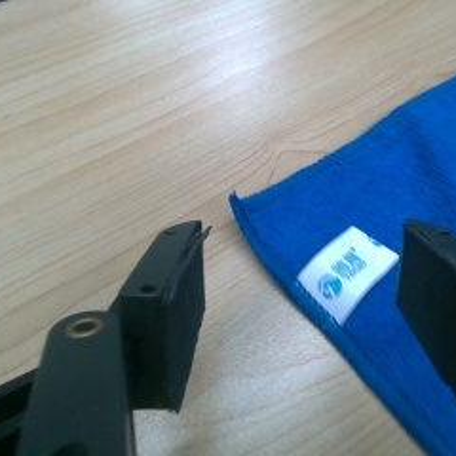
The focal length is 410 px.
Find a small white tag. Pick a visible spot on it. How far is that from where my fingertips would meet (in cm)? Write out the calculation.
Where the fingertips would meet: pixel (296, 251), depth ≈ 11.2 cm
Small white tag: pixel (352, 263), depth ≈ 14.7 cm
Forward = object depth - fingertip depth = 14.7 - 11.2 = 3.5 cm
Right of the fingertips ≈ 2.3 cm
Down from the fingertips ≈ 0.6 cm
Total distance = sqrt(forward^2 + right^2 + down^2) = sqrt(3.5^2 + 2.3^2 + 0.6^2) = 4.2 cm
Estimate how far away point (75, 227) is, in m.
0.15
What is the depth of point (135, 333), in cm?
7.0
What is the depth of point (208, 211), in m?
0.16
